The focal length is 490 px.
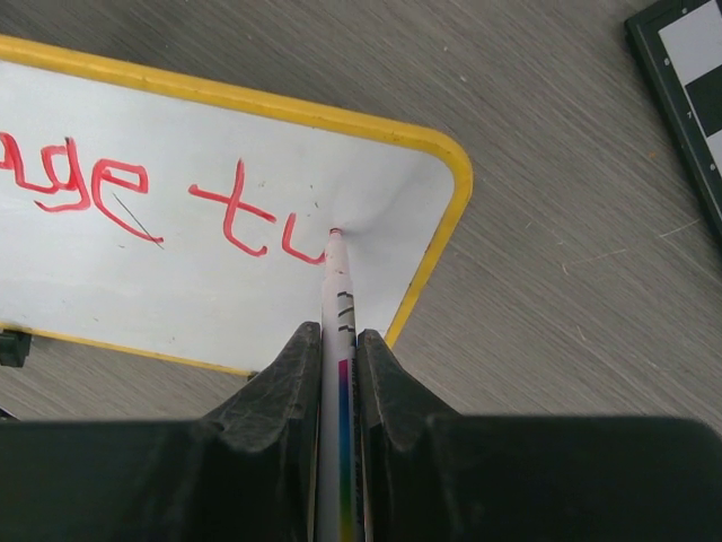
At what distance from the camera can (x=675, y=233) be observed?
13.15 inches

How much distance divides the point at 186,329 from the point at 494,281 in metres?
0.201

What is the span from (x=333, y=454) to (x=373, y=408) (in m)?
0.025

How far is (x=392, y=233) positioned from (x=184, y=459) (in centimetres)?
15.0

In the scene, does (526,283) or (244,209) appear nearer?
(244,209)

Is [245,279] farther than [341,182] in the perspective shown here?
Yes

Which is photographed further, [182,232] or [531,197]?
[531,197]

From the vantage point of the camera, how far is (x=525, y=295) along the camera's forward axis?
1.108ft

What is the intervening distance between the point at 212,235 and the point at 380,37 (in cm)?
18.5

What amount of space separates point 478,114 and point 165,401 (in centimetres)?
28.9

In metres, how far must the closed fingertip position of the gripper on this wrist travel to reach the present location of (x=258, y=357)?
0.147

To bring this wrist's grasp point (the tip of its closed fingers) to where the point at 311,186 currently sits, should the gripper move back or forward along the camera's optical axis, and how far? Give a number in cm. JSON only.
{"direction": "forward", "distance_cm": 1.9}

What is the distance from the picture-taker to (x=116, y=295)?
0.249 m

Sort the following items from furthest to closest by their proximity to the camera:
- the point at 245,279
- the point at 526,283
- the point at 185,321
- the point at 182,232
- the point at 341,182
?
the point at 526,283
the point at 185,321
the point at 245,279
the point at 182,232
the point at 341,182

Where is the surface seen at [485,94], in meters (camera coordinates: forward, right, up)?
(0.314, 0.079, 0.113)

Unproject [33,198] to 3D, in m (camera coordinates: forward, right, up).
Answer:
(0.193, -0.133, 0.029)

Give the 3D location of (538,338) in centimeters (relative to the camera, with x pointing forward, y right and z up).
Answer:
(34.3, 12.4, -4.7)

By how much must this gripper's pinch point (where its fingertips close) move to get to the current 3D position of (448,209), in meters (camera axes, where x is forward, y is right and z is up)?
(0.017, 0.036, 0.041)

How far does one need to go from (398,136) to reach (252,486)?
118mm

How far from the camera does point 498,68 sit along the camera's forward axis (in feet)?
1.022

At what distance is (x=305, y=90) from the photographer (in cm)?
31.0

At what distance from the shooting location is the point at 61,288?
0.251 metres

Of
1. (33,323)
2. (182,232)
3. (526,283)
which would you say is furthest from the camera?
(526,283)

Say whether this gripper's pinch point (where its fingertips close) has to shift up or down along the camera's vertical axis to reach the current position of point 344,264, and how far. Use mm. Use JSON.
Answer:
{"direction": "up", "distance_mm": 22}

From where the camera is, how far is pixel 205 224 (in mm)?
192

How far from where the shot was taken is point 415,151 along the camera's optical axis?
0.150 metres

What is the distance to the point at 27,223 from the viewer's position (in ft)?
0.679
